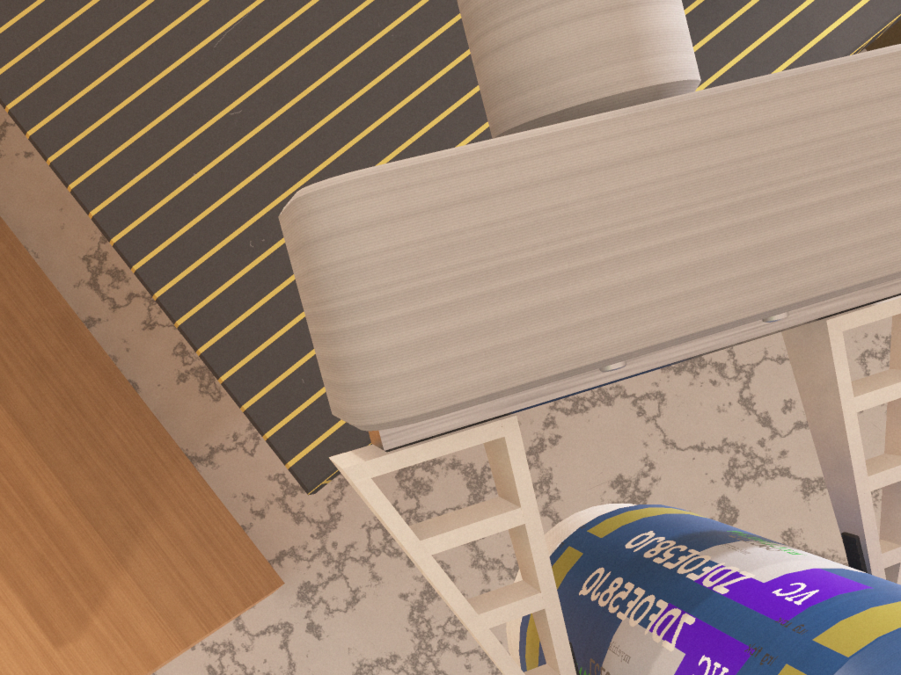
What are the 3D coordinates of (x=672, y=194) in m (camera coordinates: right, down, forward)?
(0.039, -0.025, 0.180)

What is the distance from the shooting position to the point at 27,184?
52.74 inches

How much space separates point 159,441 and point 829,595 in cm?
113.1

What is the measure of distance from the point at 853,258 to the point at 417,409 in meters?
0.086

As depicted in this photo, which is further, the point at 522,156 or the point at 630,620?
the point at 630,620

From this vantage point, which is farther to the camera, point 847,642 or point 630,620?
point 630,620

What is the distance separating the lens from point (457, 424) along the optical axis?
0.620 feet

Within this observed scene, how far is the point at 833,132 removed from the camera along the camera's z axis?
0.188 m

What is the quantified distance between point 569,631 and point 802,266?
0.091 m

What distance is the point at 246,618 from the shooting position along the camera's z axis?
126.7 cm

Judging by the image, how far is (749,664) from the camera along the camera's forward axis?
0.536ft

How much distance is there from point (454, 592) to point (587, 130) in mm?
87

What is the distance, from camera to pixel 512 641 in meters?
0.260

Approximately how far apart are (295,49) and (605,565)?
0.383 metres

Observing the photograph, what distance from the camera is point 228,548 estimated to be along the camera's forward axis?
1.145 meters

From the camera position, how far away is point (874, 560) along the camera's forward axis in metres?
0.214

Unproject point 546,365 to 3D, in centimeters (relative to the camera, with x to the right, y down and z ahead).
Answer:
(1.6, 0.5, 17.4)

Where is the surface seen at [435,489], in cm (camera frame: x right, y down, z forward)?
(-1.9, 19.0, 128.6)

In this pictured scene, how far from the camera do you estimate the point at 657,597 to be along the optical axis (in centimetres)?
19.8

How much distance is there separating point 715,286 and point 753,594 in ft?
0.179
